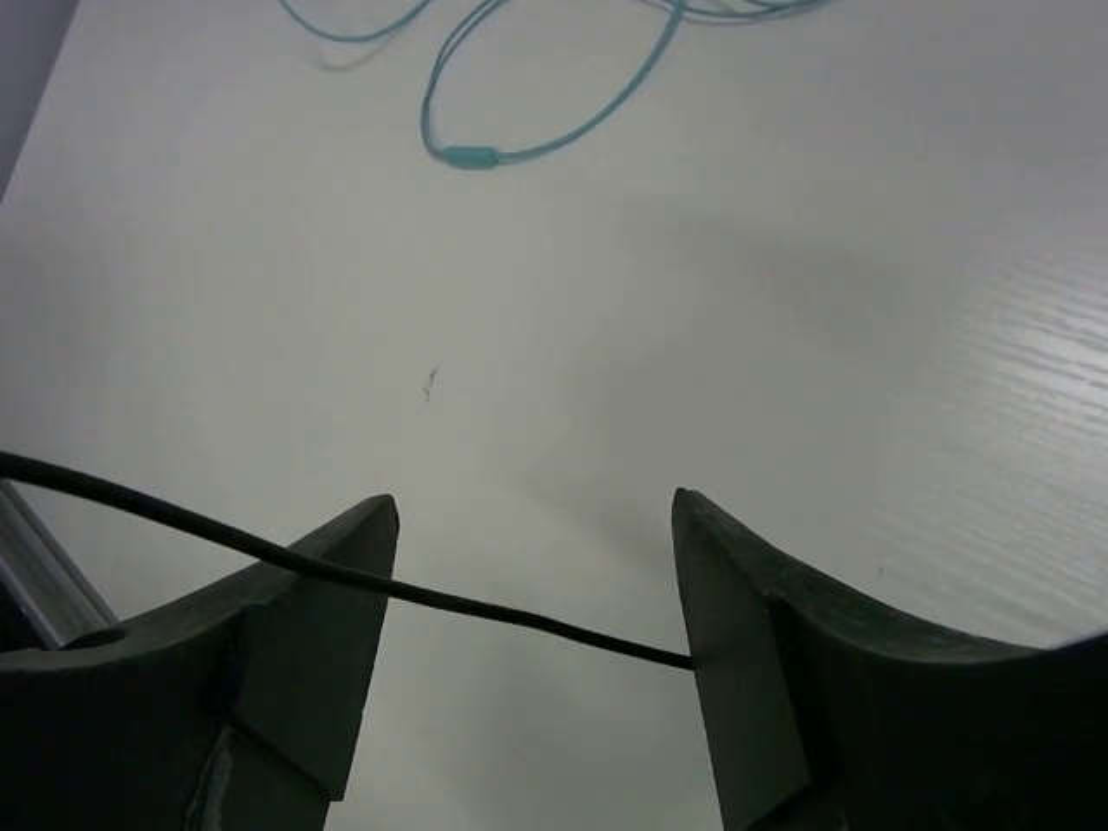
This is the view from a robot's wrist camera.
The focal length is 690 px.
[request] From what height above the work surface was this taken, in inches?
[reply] The camera is at 8.1 inches.
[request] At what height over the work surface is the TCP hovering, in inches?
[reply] The tips are 3.0 inches up.
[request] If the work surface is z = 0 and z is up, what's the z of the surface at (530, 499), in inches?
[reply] Its height is 0.0 inches.
